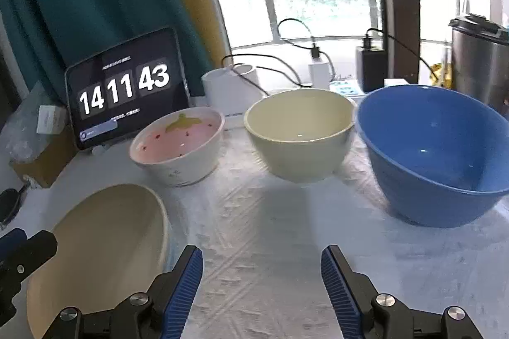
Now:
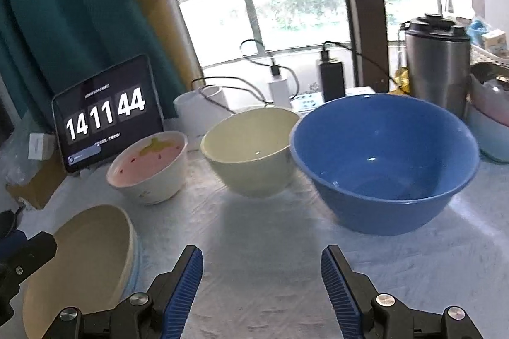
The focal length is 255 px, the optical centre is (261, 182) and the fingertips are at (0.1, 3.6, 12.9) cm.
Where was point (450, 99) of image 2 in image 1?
[492, 99]
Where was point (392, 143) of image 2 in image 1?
[446, 137]
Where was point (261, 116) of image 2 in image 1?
[312, 96]
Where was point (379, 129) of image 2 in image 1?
[435, 121]
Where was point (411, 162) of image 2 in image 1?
[459, 158]
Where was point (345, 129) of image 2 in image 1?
[400, 117]
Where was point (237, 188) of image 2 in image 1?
[280, 172]
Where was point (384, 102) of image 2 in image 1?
[440, 95]
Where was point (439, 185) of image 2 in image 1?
[486, 182]
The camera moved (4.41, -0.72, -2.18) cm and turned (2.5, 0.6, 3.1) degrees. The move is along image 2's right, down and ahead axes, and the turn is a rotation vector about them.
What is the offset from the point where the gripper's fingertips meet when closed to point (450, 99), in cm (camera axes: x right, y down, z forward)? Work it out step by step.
In image 1: (492, 99)
Lens distortion: too large to triangulate
Depth by eye: about 22.2 cm
Right of the camera: about 21.7 cm
Down from the camera: about -9.6 cm
Offset = (right, down, depth) - fingertips = (21.7, -9.6, 22.2) - (0.1, 3.6, 12.9) = (21.6, -13.2, 9.3) cm
If I closed now, would that point be between the fingertips? no
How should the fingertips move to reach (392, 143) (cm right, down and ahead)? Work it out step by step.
In image 1: (446, 137)
Lens distortion: too large to triangulate
Depth by eye: about 25.1 cm
Right of the camera: about 14.3 cm
Down from the camera: about -4.3 cm
Offset = (right, down, depth) - fingertips = (14.3, -4.3, 25.1) - (0.1, 3.6, 12.9) = (14.2, -7.9, 12.2) cm
If I closed now, would that point be between the fingertips? no
